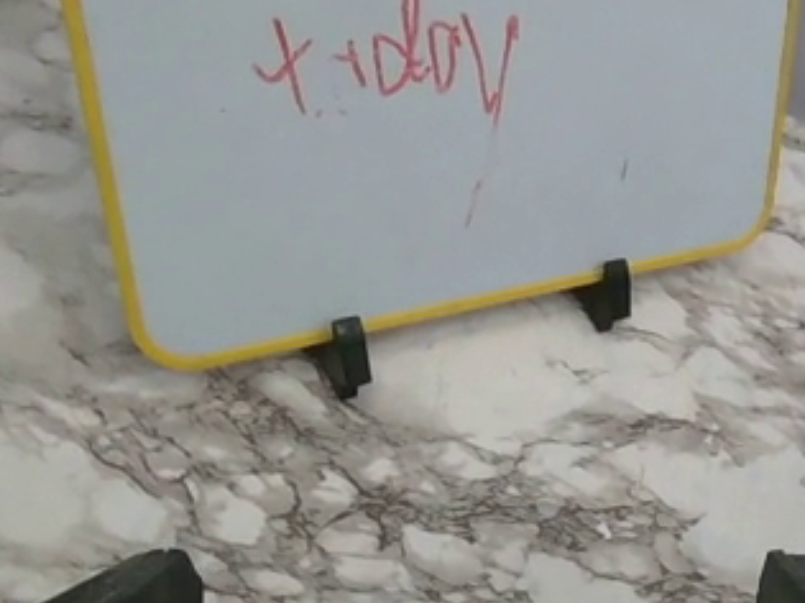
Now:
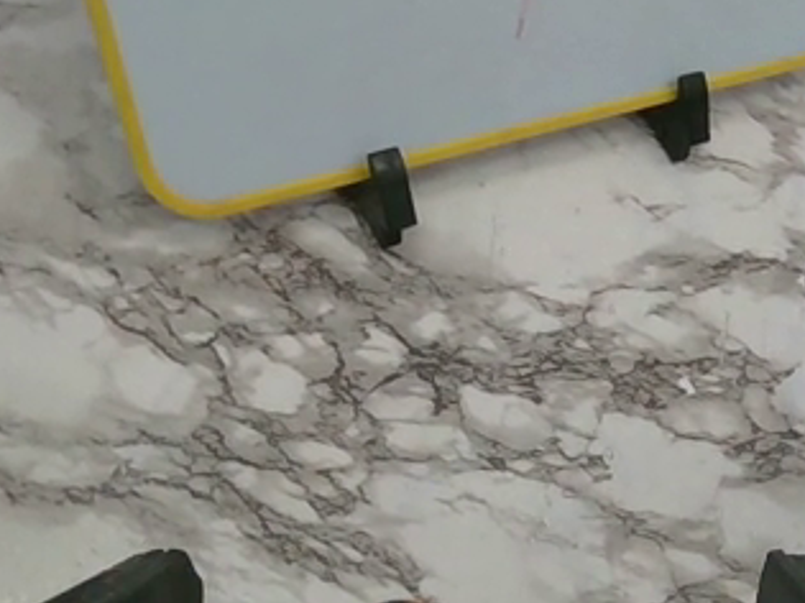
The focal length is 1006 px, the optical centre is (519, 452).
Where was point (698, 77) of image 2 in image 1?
[621, 263]
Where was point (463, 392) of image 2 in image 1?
[406, 530]
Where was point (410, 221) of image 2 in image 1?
[365, 378]
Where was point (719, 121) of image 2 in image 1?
[640, 298]
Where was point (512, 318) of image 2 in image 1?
[452, 465]
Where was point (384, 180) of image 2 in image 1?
[345, 341]
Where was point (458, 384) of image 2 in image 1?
[401, 523]
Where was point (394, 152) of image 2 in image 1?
[355, 319]
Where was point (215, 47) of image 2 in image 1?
[207, 229]
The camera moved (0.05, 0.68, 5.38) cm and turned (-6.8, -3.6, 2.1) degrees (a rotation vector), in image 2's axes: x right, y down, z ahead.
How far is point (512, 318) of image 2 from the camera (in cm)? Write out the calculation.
Match in image 1: (452, 465)
Lens distortion: small
Corrected for the turn = (452, 465) rotated by (6.8, 3.6, -2.1) degrees = (514, 347)
Shift in y = 347 - 318 = 29 px
Pixels from centre = 347 - 452 = -105 px
Depth = (focal length × move down - pixels from centre × move ahead) / shift = (1006 × 0.68 - (-105) × 5.38) / 29 = (684.08 - (-564.9)) / 29 = 1248.98 / 29 = 43.1 cm
